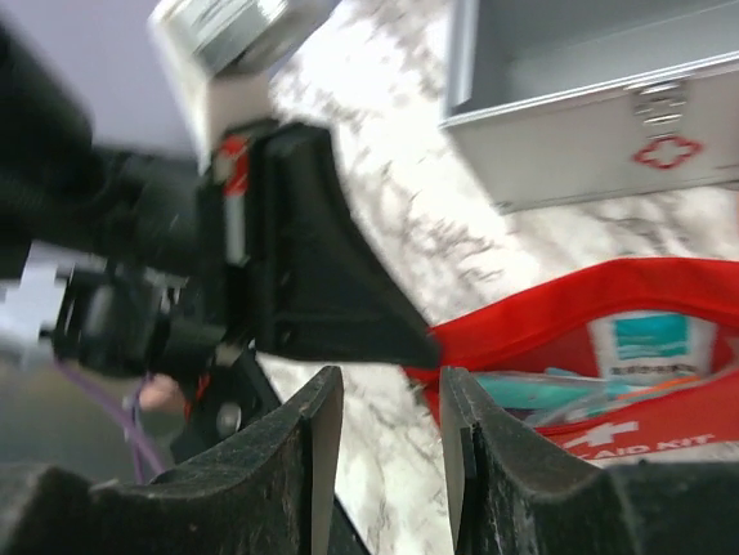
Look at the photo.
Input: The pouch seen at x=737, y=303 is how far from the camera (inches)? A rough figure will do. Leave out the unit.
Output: 8
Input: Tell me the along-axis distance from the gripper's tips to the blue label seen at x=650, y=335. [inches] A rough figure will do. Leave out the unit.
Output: 2
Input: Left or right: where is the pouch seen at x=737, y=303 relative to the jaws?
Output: right
